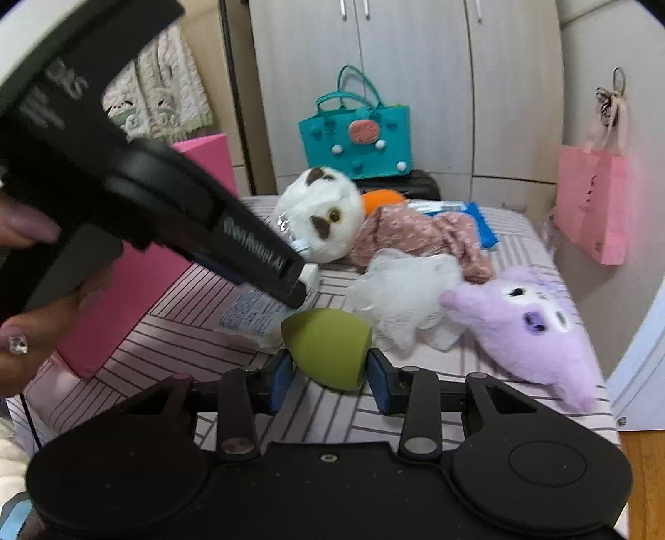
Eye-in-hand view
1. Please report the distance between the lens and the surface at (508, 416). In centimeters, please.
6.2 centimeters.
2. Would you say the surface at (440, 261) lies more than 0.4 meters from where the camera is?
No.
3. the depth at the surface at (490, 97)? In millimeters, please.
764 millimeters.
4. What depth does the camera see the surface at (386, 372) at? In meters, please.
0.107 meters.
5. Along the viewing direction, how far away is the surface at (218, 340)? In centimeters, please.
20.6 centimeters.
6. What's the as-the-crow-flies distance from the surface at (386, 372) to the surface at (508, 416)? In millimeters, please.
50 millimeters.
